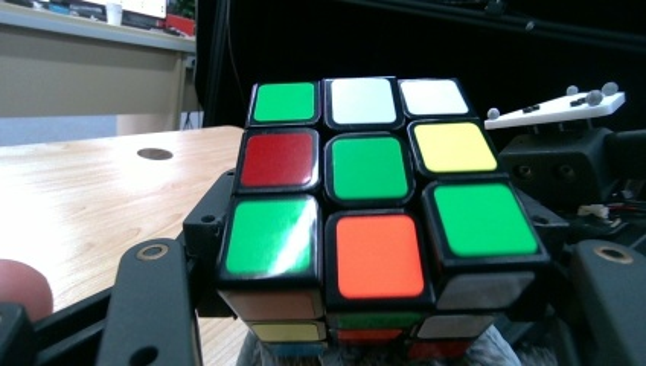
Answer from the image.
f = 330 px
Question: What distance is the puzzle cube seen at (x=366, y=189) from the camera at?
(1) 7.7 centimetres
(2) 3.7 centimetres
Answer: 1

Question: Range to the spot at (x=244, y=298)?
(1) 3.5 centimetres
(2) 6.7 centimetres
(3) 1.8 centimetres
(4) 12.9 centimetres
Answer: 2

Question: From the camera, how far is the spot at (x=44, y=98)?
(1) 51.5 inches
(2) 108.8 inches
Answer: 1

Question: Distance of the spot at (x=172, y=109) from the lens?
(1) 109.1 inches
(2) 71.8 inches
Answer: 2

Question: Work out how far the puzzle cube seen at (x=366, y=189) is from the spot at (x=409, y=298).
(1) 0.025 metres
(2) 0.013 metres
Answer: 1

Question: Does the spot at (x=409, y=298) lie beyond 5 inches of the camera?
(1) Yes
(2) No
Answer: 2

